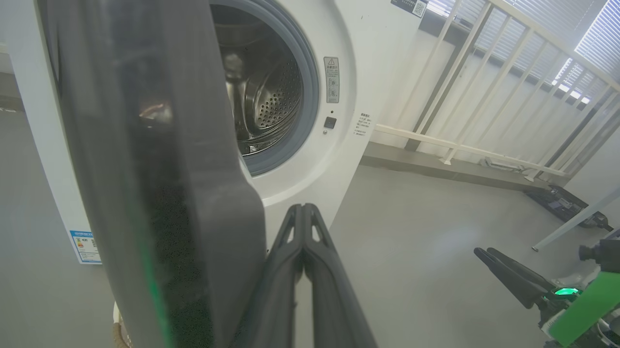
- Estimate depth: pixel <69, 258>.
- 547 mm
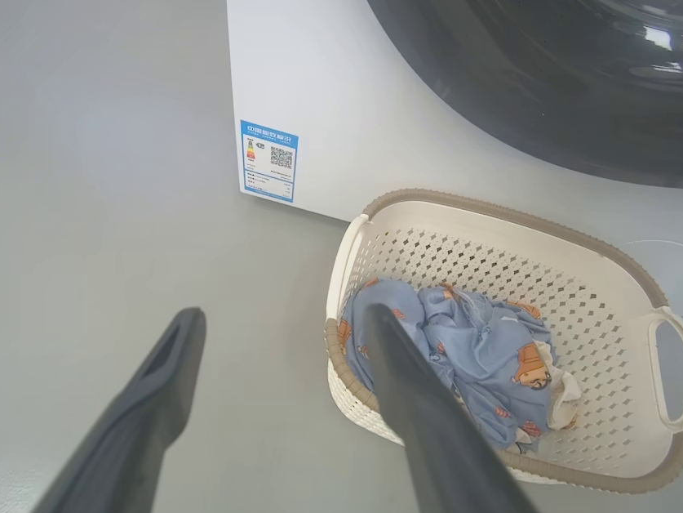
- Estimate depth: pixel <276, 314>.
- 453 mm
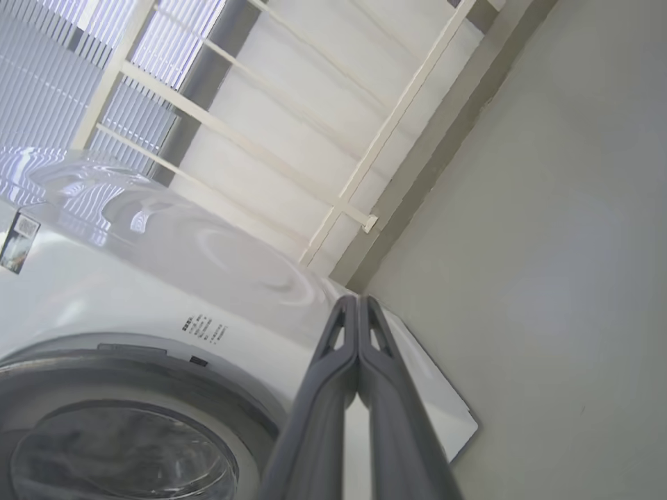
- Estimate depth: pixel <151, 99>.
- 1053 mm
